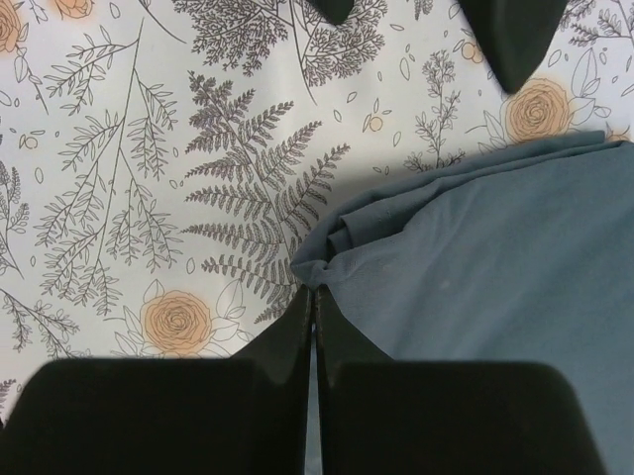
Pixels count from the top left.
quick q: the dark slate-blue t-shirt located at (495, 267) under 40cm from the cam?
yes
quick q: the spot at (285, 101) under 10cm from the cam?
no
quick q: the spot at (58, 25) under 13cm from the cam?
no
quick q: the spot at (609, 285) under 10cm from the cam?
no
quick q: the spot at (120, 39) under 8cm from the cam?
no
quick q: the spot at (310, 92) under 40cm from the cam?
yes
